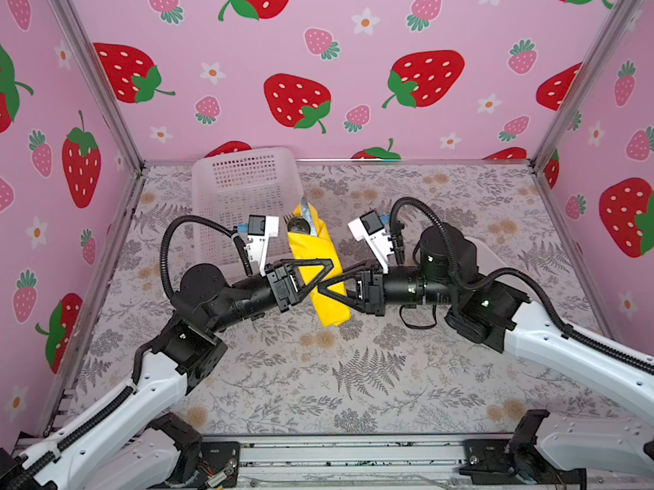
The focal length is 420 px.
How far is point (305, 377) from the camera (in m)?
0.858
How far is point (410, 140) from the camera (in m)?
1.226
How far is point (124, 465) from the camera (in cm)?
56.0
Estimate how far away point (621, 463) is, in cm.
52.2
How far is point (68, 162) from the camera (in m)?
0.932
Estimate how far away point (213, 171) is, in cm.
113.0
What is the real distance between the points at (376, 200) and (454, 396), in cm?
51.8
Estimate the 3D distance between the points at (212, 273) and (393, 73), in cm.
74.1
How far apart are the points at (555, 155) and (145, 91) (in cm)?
115.1
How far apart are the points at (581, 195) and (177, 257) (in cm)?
103.9
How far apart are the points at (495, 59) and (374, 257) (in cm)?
70.9
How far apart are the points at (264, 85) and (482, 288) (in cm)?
75.9
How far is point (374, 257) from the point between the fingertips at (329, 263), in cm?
8.2
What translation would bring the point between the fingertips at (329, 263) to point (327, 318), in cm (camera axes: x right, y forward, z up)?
-0.4, -0.6, -8.5
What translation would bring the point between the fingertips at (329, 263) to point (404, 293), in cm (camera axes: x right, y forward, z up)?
10.5, -6.0, -3.4
